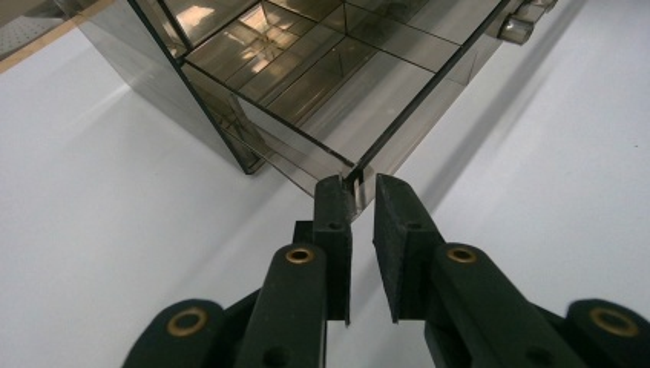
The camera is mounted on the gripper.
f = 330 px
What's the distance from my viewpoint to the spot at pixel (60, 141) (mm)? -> Maybe 219 mm.
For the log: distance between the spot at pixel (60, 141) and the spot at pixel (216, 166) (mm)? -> Straight line: 121 mm.
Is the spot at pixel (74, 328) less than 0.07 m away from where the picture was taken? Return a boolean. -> False
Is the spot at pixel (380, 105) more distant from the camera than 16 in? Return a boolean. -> False
